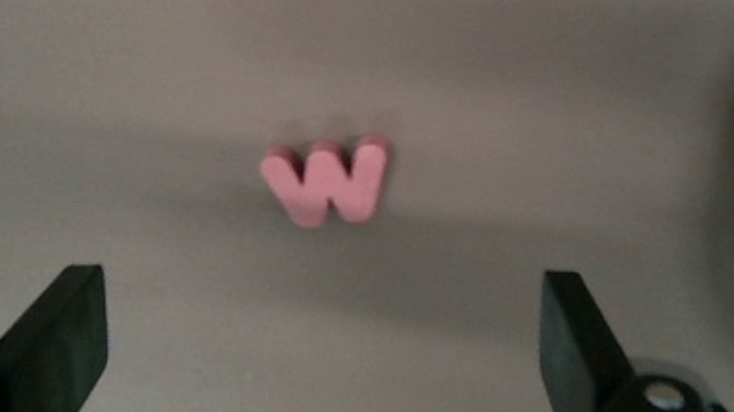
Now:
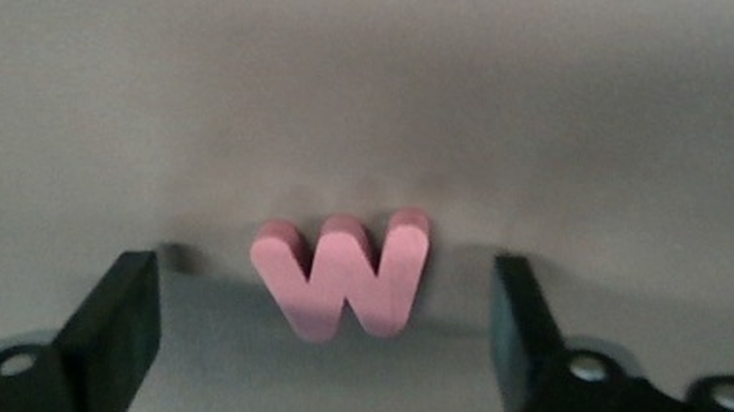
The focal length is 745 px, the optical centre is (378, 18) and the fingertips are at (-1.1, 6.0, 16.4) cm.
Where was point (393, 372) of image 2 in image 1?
[365, 244]
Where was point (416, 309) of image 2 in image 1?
[381, 201]
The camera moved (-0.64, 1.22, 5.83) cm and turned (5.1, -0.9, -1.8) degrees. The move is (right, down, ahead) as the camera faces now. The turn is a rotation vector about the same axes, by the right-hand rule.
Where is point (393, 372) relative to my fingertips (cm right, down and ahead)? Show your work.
Match in image 1: (365, 244)
Lens distortion: small
Corrected for the turn = (365, 244) rotated by (-5.1, 0.9, 1.8) degrees = (368, 318)
Shift in y = 318 - 372 = -54 px
Pixels from centre = 318 - 18 = 300 px
Depth = (focal length * move down - pixels from centre * move ahead) / shift = (745 * 1.22 - 300 * 5.83) / (-54) = (908.9 - 1749) / (-54) = -840.1 / (-54) = 15.6 cm
Right of the camera = (x - centre x) * depth / focal length = (393 - 378) * 15.6 / 745 = 0.3 cm
Down from the camera = (y - centre y) * depth / focal length = (372 - 18) * 15.6 / 745 = 7.4 cm
Offset = (right, down, depth) - fingertips = (0.3, 7.4, 15.6) - (-1.1, 6.0, 16.4) = (1.4, 1.4, -0.8) cm
If I closed now, would that point be between the fingertips? maybe
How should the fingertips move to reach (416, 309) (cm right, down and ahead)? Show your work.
Match in image 1: (381, 201)
Lens distortion: small
Corrected for the turn = (381, 201) rotated by (-5.1, 0.9, 1.8) degrees = (386, 273)
Shift in y = 273 - 309 = -36 px
Pixels from centre = 273 - 18 = 255 px
Depth = (focal length * move down - pixels from centre * move ahead) / shift = (745 * 1.22 - 255 * 5.83) / (-36) = (908.9 - 1486.65) / (-36) = -577.75 / (-36) = 16.0 cm
Right of the camera = (x - centre x) * depth / focal length = (416 - 378) * 16.0 / 745 = 0.8 cm
Down from the camera = (y - centre y) * depth / focal length = (309 - 18) * 16.0 / 745 = 6.2 cm
Offset = (right, down, depth) - fingertips = (0.8, 6.2, 16.0) - (-1.1, 6.0, 16.4) = (1.9, 0.2, -0.4) cm
If I closed now, would that point be between the fingertips? yes
